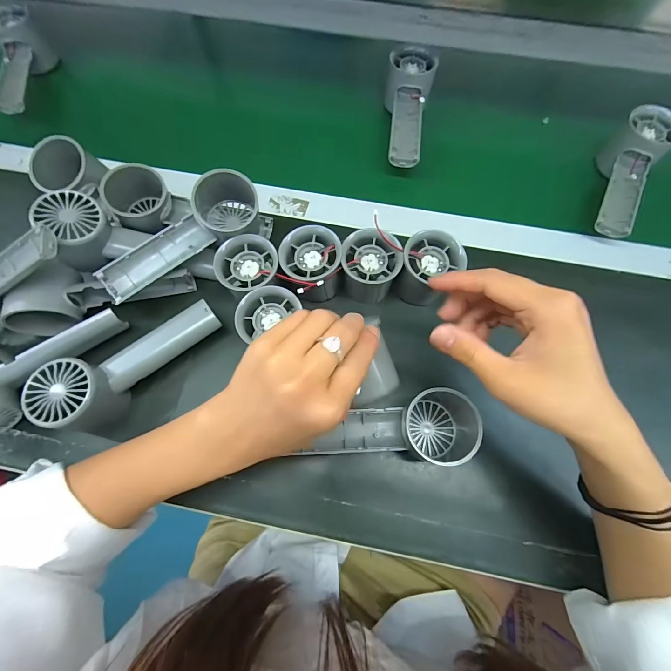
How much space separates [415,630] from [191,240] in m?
0.458

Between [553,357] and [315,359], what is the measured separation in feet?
0.421

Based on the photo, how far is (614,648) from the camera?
0.220m

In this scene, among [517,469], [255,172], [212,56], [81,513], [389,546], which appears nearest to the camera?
[81,513]

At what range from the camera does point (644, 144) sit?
1.196 ft

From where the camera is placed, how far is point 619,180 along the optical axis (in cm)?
36.6

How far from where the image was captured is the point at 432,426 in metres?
0.297

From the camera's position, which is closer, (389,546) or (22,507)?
(22,507)

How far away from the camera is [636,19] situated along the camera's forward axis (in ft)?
2.416

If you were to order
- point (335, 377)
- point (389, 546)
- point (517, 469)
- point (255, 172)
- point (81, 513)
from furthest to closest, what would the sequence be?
1. point (255, 172)
2. point (517, 469)
3. point (389, 546)
4. point (81, 513)
5. point (335, 377)

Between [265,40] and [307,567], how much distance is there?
0.931 metres

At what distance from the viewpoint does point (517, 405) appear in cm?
18.7

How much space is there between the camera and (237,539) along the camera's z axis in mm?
415

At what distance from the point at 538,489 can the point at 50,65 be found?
0.784 m

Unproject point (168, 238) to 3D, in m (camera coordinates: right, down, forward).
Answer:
(-0.155, -0.090, 0.309)

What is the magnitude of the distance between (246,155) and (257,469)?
29.39 inches

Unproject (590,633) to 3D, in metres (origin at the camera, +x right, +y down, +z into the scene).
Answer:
(0.181, 0.212, 0.237)

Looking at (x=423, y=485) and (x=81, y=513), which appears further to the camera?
(x=423, y=485)

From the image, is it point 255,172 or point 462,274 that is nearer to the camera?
point 462,274

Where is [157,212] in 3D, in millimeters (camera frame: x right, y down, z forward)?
(-174, -120, 328)

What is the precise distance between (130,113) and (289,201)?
0.449m

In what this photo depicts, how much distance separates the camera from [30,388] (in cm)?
26.1

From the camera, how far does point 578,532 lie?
27.8 centimetres
